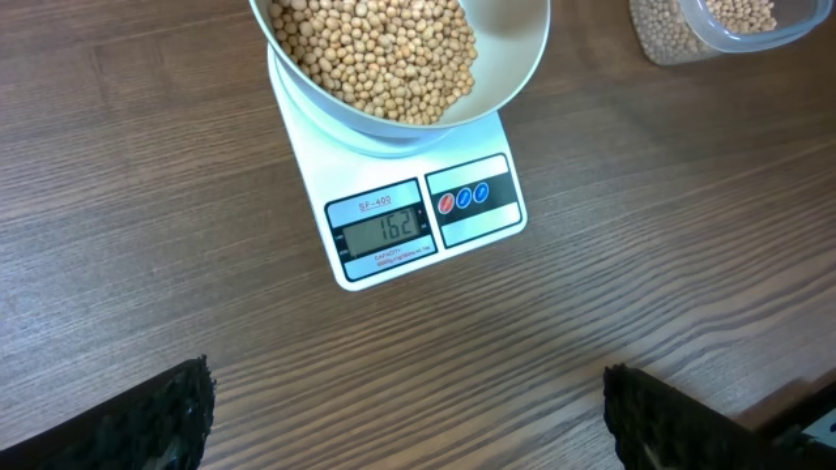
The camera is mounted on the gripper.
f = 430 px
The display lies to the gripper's left.
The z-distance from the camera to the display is 29.2 centimeters.
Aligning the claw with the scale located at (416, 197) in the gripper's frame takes 0.3 centimeters left and 3.5 centimeters down.
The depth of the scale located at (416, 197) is 29.8 centimeters.
